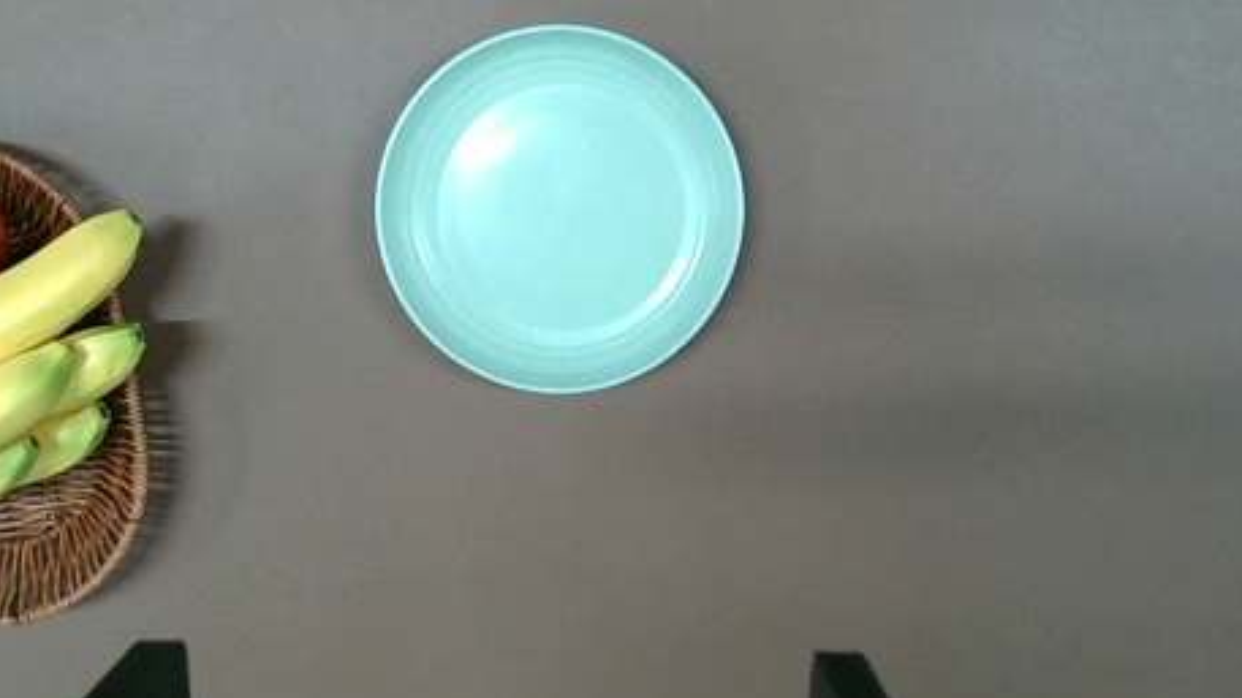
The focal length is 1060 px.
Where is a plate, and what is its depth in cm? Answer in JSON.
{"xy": [563, 205], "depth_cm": 58.3}
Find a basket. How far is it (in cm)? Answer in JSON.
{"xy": [20, 558], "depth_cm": 61.5}
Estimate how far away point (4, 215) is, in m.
0.574
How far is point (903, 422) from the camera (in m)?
0.605
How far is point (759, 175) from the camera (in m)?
0.586
